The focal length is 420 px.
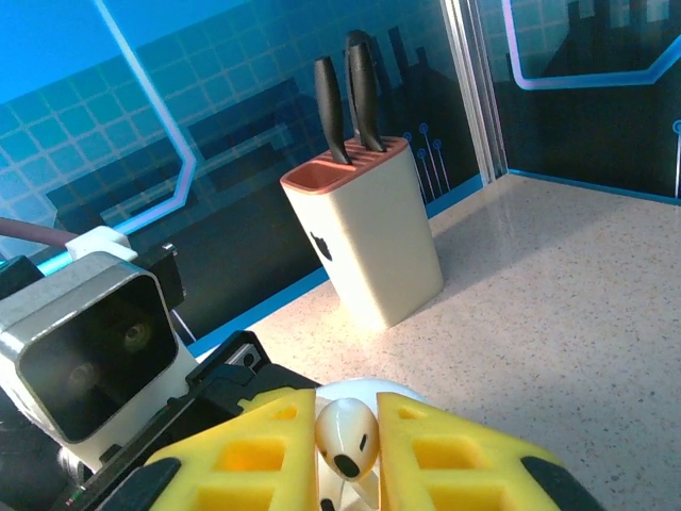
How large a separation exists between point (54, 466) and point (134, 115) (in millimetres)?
478

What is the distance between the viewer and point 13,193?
1.735 ft

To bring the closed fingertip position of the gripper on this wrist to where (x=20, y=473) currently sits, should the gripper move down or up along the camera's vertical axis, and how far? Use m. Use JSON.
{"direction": "down", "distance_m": 0.069}

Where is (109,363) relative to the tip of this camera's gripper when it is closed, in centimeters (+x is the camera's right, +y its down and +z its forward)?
(-7.0, -0.4, 2.8)

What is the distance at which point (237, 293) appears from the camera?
27.71 inches

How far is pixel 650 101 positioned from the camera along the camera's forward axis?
0.520 metres

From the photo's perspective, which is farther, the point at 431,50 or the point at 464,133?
the point at 464,133

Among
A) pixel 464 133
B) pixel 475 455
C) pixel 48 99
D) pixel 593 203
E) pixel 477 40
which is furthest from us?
pixel 464 133

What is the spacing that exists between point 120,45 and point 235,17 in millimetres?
155

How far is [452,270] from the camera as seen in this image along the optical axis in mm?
576

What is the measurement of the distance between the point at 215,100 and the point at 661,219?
1.991 ft

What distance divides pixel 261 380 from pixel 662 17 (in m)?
0.593

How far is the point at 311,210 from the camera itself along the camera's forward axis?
46.4 centimetres

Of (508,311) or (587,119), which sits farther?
(587,119)

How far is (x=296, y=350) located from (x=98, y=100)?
0.416 meters

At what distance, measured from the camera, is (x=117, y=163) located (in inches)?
22.32

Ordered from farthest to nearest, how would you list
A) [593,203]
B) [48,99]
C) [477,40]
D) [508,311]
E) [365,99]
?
[477,40], [593,203], [48,99], [508,311], [365,99]

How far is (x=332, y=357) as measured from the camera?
52.0 centimetres

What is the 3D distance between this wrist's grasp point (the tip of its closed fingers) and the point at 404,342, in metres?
0.414

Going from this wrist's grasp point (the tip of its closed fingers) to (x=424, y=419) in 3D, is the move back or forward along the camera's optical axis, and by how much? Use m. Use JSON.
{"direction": "back", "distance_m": 0.018}

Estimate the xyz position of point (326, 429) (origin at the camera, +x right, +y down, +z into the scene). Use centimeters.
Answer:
(-0.3, 3.4, 8.2)

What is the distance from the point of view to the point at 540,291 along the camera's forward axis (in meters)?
0.482

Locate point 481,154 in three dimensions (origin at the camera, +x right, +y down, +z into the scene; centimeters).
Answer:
(26.9, -20.3, 80.2)

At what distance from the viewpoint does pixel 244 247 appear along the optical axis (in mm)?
682

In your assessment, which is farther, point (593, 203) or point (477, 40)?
point (477, 40)

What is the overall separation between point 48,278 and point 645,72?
2.119ft

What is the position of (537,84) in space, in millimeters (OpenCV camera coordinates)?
(308, -275, 649)
